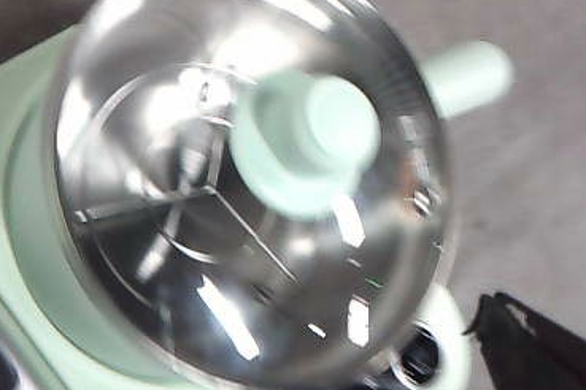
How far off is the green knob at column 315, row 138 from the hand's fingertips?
Approximately 9.6 cm

